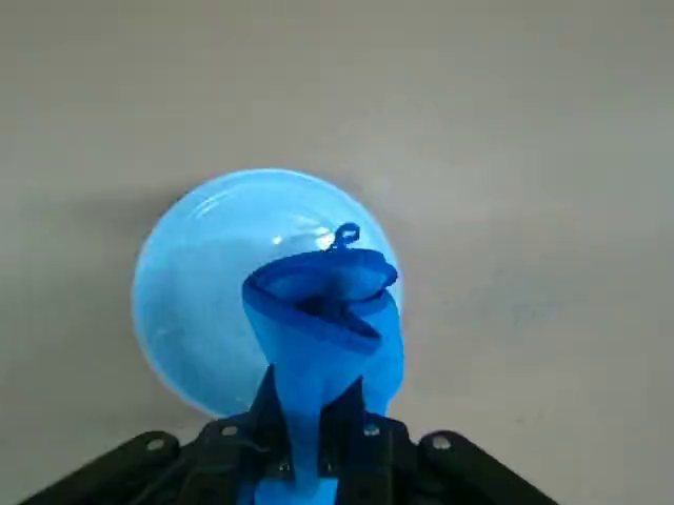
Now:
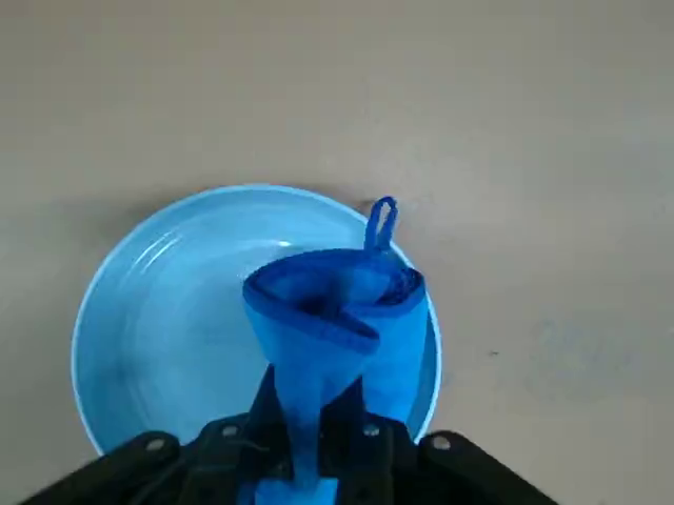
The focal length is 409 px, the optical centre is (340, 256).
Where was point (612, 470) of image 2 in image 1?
[525, 398]
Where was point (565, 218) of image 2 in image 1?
[496, 208]
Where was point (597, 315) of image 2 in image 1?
[518, 281]
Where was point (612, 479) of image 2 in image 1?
[525, 404]
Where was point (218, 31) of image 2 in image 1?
[249, 59]
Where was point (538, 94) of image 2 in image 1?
[479, 116]
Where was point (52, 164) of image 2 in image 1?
[122, 150]
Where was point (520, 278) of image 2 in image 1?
[462, 250]
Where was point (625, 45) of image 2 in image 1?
[542, 86]
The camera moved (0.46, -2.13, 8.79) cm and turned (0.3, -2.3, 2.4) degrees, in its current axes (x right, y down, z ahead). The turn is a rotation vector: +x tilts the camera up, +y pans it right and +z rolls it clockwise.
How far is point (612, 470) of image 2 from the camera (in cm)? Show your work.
Same point in image 1: (525, 398)
Lens distortion: small
Corrected for the turn = (525, 398) rotated by (-0.3, 2.3, -2.4) degrees = (552, 395)
Parallax in y = 395 − 470 = -75 px
Pixels from centre = 395 − 256 = 139 px
Depth = (focal length × move down − pixels from centre × move ahead) ÷ parallax = (409 × (-2.13) − 139 × 8.79) ÷ (-75) = (-871.17 − 1221.81) ÷ (-75) = -2092.98 ÷ (-75) = 27.9 cm
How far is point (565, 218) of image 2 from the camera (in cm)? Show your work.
Same point in image 1: (496, 208)
Lens distortion: small
Corrected for the turn = (496, 208) rotated by (-0.3, 2.3, -2.4) degrees = (513, 202)
Parallax in x = 513 − 565 = -52 px
Pixels from centre = 513 − 340 = 173 px
Depth = (focal length × move right − pixels from centre × move ahead) ÷ parallax = (409 × 0.46 − 173 × 8.79) ÷ (-52) = (188.14 − 1520.67) ÷ (-52) = -1332.53 ÷ (-52) = 25.6 cm
